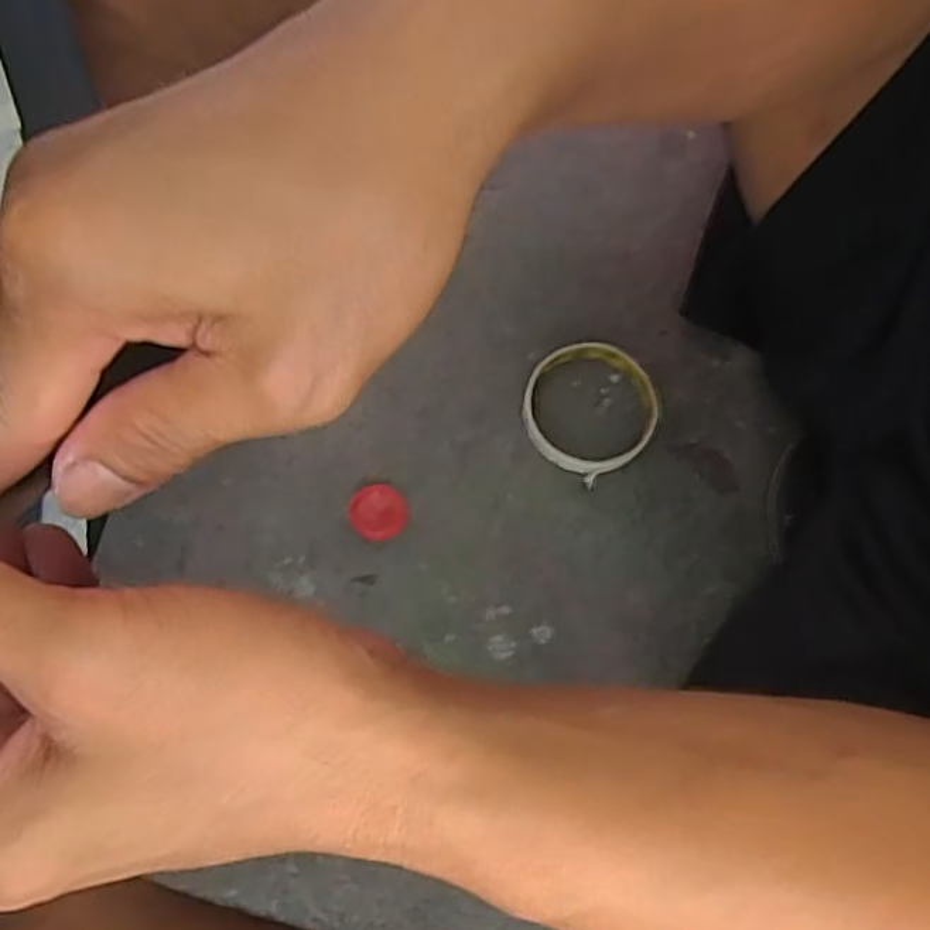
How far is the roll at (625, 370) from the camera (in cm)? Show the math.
Edge pixels: (540, 360), (637, 456)
Actual size ≈ 8.8 cm
Size in the image = sqrt((637 - 540)^2 + (456 - 360)^2) = 136 px
Focal length ≈ 790 px
Distance from the camera = focal length * actual size / size in the image = 790 * 8.8 / 136 = 51.1 cm
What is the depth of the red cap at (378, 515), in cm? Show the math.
Edge pixels: (347, 512), (409, 512)
Actual size ≈ 3.8 cm
Size in the image = 409 - 347 = 62 px
Distance from the camera = focal length * actual size / size in the image = 790 * 3.8 / 62 = 48.4 cm
